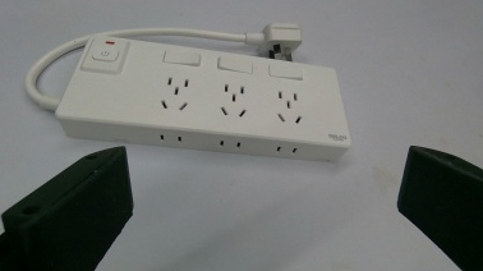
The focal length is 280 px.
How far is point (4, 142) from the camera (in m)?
0.194
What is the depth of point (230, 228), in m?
0.190
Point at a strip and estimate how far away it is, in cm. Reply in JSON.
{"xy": [199, 99], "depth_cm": 21.1}
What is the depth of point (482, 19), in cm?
39.9
